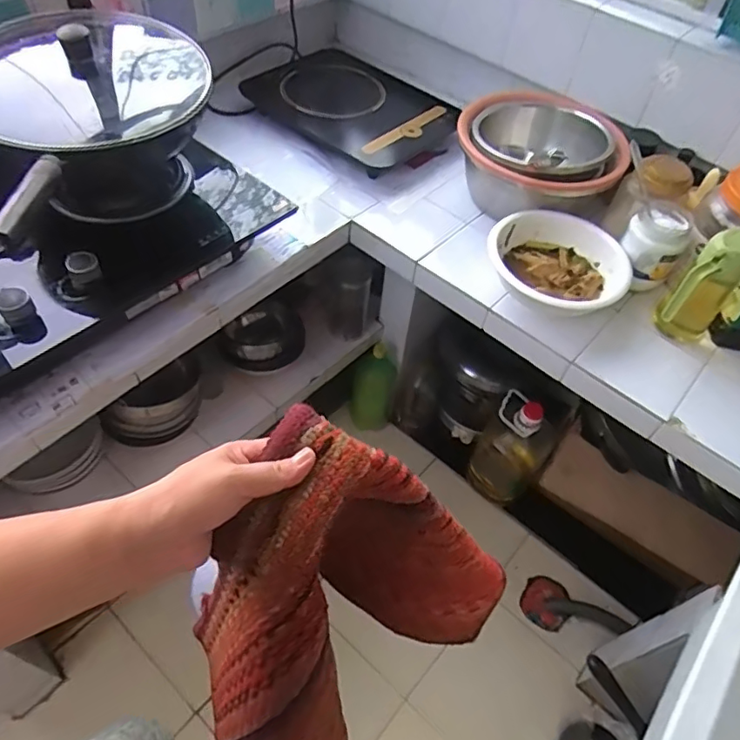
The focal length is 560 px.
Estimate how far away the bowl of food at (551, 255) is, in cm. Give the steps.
Endpoints: (488, 235), (630, 286)
True size: about 24.4 cm
Apparent size = sqrt((630 - 488)^2 + (286 - 235)^2) = 151 px
Distance from the camera = focal length * true size / apparent size = 560 * 24.4 / 151 = 90.5 cm
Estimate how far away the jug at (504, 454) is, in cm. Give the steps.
Endpoints: (538, 403), (482, 496)
True size: about 25.7 cm
Apparent size = sqrt((538 - 482)^2 + (496 - 403)^2) = 109 px
Distance from the camera = focal length * true size / apparent size = 560 * 25.7 / 109 = 132.0 cm
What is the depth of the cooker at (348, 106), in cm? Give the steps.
Endpoints: (239, 85), (454, 129)
True size: about 44.6 cm
Apparent size = sqrt((454 - 239)^2 + (129 - 85)^2) = 219 px
Distance from the camera = focal length * true size / apparent size = 560 * 44.6 / 219 = 114.0 cm
